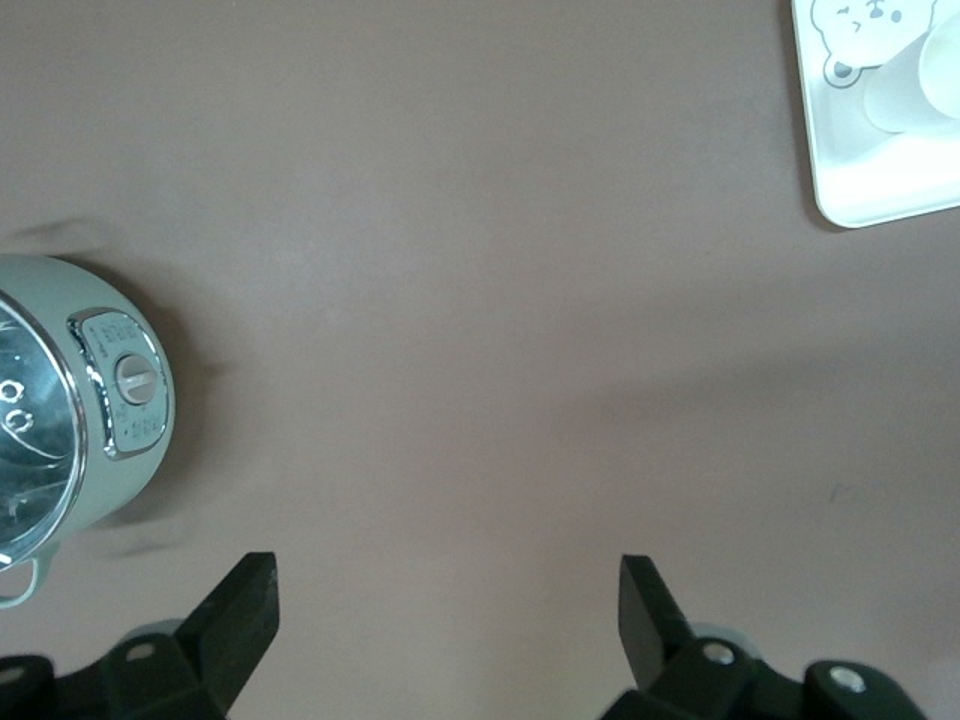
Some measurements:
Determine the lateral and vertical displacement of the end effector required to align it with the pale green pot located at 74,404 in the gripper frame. left 11.2 inches; up 0.5 inches
